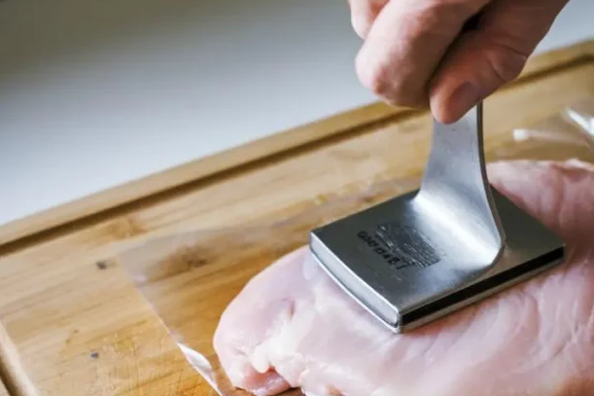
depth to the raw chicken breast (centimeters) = 66.3
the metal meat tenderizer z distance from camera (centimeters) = 69.8
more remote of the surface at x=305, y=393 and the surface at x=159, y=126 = surface at x=159, y=126
